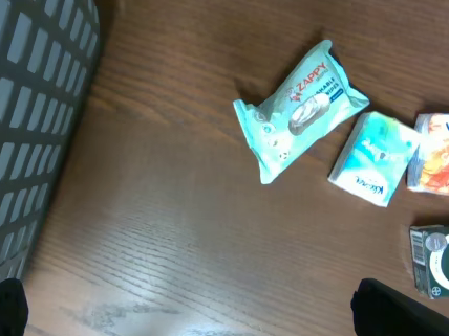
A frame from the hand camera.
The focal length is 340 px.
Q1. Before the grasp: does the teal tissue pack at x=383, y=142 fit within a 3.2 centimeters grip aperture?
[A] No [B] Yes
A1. [A] No

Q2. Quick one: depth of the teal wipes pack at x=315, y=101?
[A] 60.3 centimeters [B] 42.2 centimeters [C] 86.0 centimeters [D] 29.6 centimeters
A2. [D] 29.6 centimeters

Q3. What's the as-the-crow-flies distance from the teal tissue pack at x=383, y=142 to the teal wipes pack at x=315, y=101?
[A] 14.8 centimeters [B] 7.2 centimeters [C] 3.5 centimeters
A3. [B] 7.2 centimeters

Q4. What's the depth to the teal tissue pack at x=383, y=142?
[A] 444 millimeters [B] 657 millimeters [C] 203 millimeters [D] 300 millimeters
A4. [D] 300 millimeters

